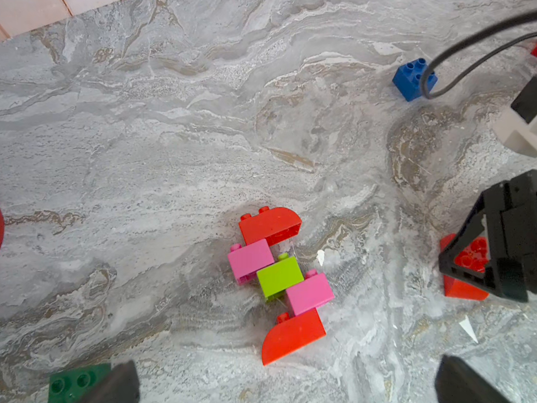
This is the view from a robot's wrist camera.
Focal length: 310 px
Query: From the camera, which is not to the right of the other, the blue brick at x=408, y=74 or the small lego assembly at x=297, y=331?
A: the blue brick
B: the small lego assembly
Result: B: the small lego assembly
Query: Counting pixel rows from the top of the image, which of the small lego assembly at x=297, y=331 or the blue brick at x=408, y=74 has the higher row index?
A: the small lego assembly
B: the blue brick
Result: A: the small lego assembly
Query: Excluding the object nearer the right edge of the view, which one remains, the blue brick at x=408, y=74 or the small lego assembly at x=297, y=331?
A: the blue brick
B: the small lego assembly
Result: B: the small lego assembly
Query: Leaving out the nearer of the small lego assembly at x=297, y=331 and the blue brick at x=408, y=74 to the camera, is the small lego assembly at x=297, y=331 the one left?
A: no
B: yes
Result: A: no
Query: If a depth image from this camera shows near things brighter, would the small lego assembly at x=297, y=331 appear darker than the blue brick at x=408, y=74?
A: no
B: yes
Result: A: no
